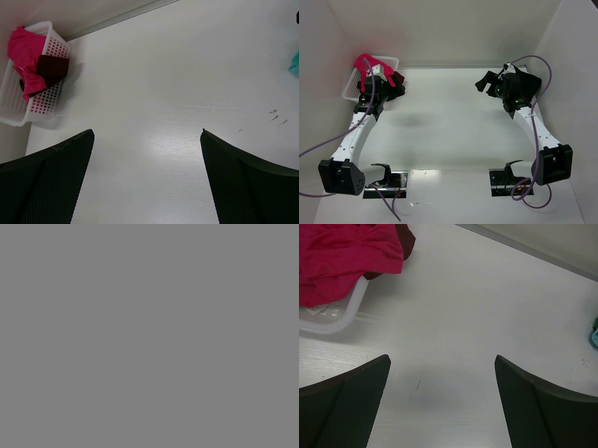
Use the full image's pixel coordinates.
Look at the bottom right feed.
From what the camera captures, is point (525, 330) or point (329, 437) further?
point (525, 330)

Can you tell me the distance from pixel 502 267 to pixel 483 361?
0.858ft

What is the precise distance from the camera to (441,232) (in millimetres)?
440

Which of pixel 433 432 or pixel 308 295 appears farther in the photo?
pixel 433 432

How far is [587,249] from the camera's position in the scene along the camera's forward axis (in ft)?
1.790

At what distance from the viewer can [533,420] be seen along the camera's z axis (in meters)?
0.081

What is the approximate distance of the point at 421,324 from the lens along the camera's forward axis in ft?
1.256

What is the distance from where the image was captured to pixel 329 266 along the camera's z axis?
248mm

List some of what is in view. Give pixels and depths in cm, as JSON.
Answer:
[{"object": "bright crimson-pink t-shirt", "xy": [341, 256], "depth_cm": 24.6}, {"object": "white lattice basket", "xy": [350, 308], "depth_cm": 24.6}]

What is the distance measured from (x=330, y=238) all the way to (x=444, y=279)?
22.8 cm

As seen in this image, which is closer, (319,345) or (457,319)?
(319,345)

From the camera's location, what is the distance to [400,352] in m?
0.358

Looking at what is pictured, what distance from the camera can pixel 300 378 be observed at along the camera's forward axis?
29.6 cm

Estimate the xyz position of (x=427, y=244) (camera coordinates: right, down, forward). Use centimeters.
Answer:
(-4.7, -21.5, 42.1)

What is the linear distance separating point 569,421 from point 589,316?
0.680m

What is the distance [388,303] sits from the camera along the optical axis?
0.366 metres

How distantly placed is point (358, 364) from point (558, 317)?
0.540m

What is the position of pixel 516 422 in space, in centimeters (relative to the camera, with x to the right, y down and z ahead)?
(3.8, 4.8, 10.2)
